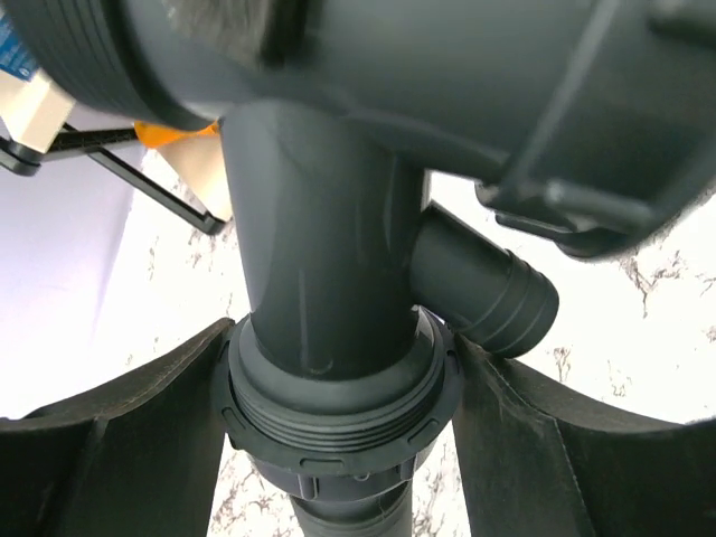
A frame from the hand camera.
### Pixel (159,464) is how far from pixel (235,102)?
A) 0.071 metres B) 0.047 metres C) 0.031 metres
A

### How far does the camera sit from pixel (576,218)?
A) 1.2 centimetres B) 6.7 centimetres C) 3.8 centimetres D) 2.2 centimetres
B

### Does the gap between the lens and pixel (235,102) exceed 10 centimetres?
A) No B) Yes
A

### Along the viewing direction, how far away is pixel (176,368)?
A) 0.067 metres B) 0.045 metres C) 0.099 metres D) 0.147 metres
C

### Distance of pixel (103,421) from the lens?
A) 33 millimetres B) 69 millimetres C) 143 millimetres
B

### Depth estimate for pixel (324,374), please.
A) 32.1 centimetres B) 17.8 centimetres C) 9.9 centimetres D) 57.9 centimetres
C

